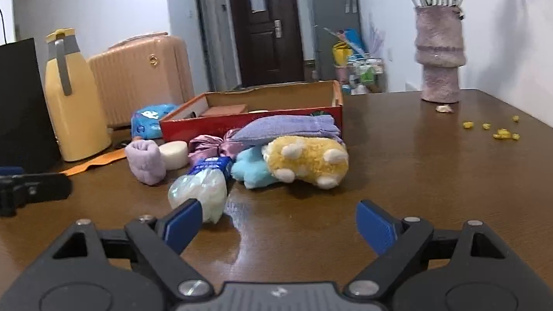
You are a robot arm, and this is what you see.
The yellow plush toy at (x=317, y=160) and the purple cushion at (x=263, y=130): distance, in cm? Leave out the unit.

8.9

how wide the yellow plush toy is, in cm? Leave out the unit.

5.1

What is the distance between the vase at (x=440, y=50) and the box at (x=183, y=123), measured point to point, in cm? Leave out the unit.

57.6

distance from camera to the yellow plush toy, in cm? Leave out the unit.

33.2

